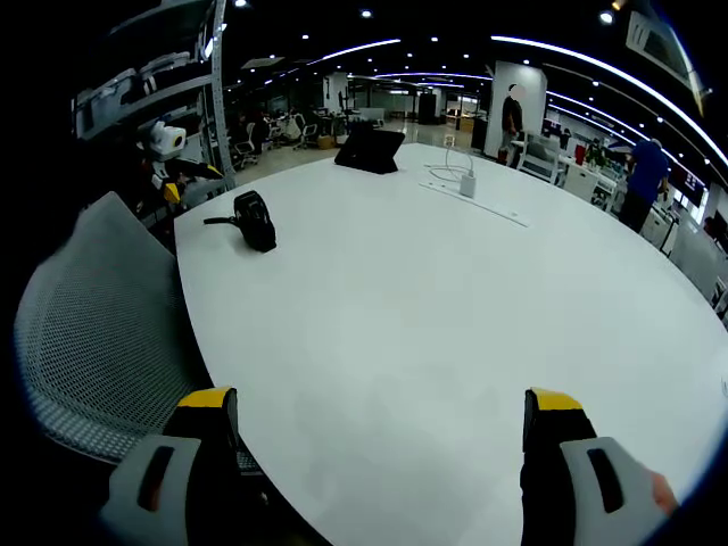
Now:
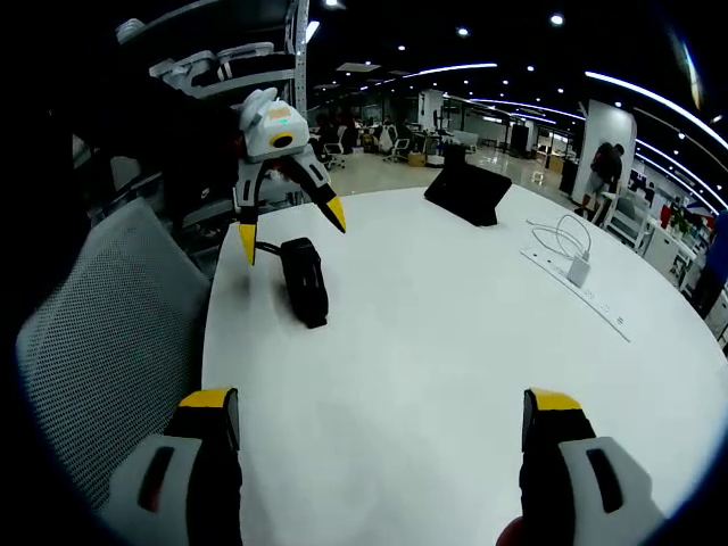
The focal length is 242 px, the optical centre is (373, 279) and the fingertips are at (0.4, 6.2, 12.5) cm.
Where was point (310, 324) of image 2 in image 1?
[263, 249]
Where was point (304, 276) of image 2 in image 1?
[255, 215]
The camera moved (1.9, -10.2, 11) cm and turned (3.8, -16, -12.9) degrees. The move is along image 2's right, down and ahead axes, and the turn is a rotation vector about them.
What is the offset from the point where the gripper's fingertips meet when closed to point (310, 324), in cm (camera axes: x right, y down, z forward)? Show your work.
Match in image 1: (263, 249)
Lens distortion: too large to triangulate
Depth by eye: about 28.3 cm
Right of the camera: about -7.6 cm
Down from the camera: about 5.4 cm
From the fingertips = (right, down, depth) - fingertips = (-7.6, 5.4, 28.3) - (0.4, 6.2, 12.5) = (-8.0, -0.8, 15.8) cm
If I closed now, would that point be between the fingertips? no
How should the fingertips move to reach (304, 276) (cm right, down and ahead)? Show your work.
Match in image 1: (255, 215)
Lens distortion: too large to triangulate
Depth by eye: about 26.7 cm
Right of the camera: about -7.8 cm
Down from the camera: about -0.3 cm
From the fingertips = (right, down, depth) - fingertips = (-7.8, -0.3, 26.7) - (0.4, 6.2, 12.5) = (-8.2, -6.5, 14.2) cm
If I closed now, would that point be between the fingertips? no
